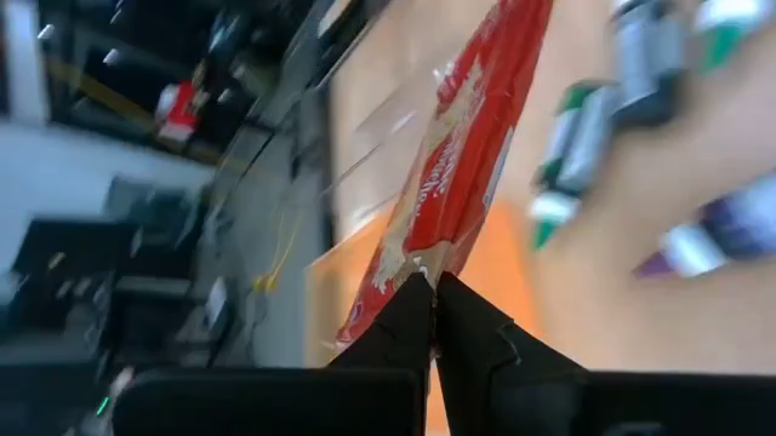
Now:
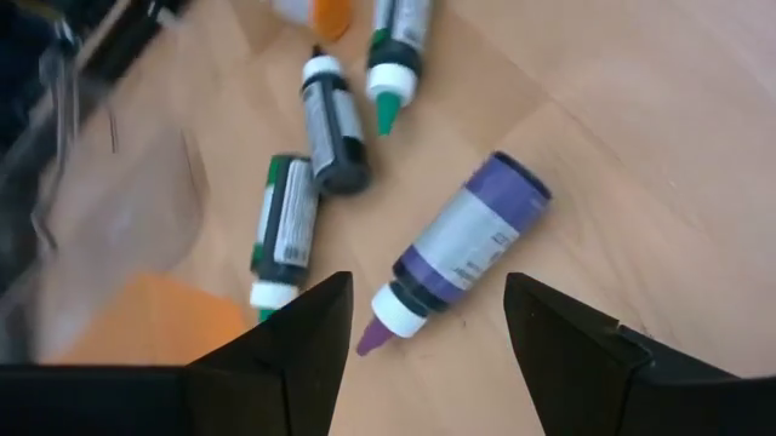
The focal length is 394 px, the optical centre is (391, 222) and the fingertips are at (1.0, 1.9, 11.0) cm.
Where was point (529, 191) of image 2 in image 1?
out of view
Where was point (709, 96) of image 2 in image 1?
out of view
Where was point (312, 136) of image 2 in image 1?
[623, 68]
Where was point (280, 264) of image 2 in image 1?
[567, 182]
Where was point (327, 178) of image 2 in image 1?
[629, 114]
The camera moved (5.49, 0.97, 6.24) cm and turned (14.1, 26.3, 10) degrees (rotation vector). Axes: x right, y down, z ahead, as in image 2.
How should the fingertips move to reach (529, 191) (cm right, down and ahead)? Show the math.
Same point in image 1: out of view, so can't triangulate
Estimated depth ≈ 16.6 cm
Right of the camera = (x - centre x) * depth / focal length = (529 - 391) * 16.6 / 394 = 5.8 cm
Down from the camera = (y - centre y) * depth / focal length = (191 - 222) * 16.6 / 394 = -1.3 cm
Offset = (right, down, depth) - fingertips = (5.8, -1.3, 16.6) - (1.0, 1.9, 11.0) = (4.8, -3.2, 5.6) cm
Is that point where the fingertips would close? no
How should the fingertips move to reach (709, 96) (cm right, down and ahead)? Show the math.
Same point in image 1: out of view, so can't triangulate
Estimated depth ≈ 16.9 cm
Right of the camera ≈ 13.9 cm
Down from the camera ≈ -5.5 cm
Offset = (right, down, depth) - fingertips = (13.9, -5.5, 16.9) - (1.0, 1.9, 11.0) = (12.9, -7.4, 5.9) cm
Is that point where the fingertips would close? no
